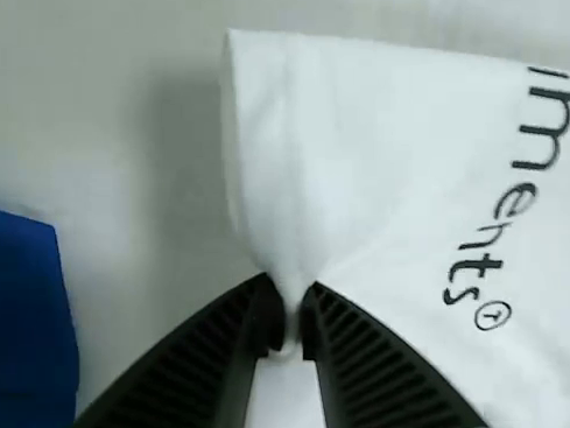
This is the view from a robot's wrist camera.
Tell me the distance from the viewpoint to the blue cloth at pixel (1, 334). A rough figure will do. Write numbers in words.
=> One hundred seventy-one millimetres
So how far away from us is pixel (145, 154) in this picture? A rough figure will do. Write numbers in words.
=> One hundred sixty millimetres
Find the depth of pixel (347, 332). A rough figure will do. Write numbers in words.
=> One hundred ten millimetres
